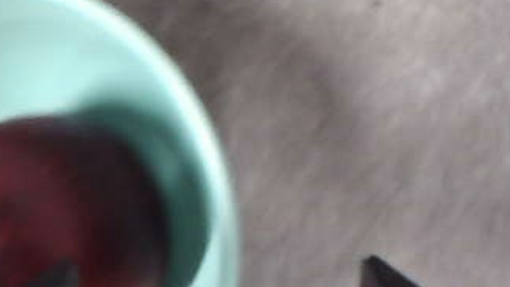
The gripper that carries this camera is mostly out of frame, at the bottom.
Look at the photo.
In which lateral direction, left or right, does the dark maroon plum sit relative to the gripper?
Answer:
Left
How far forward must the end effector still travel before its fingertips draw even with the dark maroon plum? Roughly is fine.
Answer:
About 3 cm
